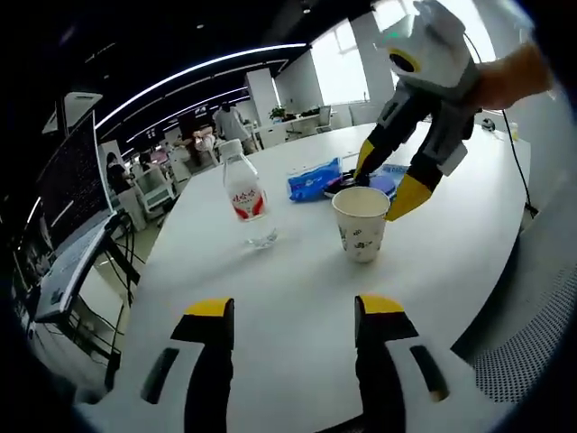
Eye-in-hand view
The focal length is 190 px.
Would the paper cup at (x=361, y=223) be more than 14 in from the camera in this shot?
No

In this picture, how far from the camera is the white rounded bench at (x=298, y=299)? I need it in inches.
8.4

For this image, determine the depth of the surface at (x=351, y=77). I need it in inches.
117.6

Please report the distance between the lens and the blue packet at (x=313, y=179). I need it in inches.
16.7

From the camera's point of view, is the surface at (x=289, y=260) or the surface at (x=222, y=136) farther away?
surface at (x=222, y=136)

